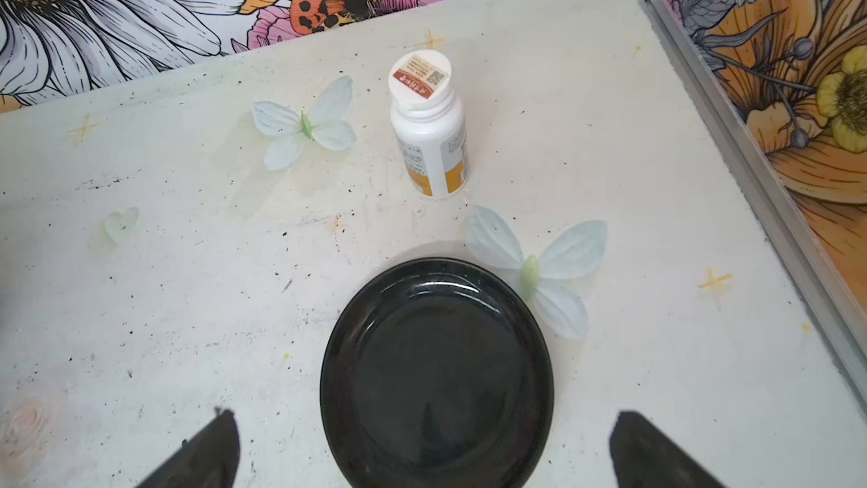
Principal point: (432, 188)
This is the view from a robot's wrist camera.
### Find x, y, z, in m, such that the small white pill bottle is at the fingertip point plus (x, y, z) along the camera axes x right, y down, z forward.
(0.002, -0.111, 0.131)

